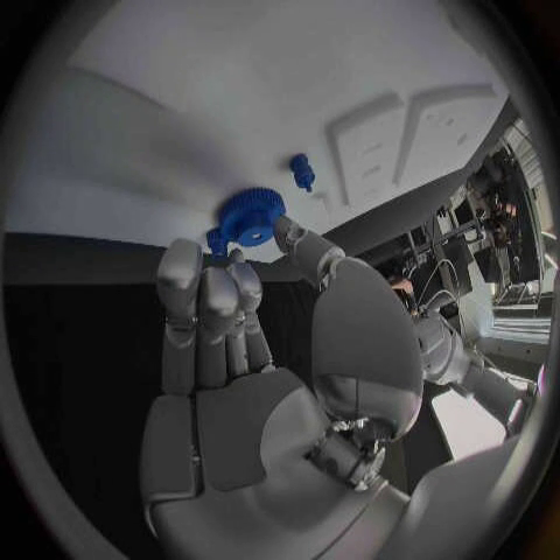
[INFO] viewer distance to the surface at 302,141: 3.3 inches
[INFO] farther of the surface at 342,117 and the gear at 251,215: the gear at 251,215
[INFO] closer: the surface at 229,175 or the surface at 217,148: the surface at 217,148
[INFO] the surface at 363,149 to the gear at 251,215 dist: 3.7 inches
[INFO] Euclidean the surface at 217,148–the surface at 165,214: 2.4 inches
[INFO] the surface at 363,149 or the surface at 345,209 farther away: the surface at 345,209
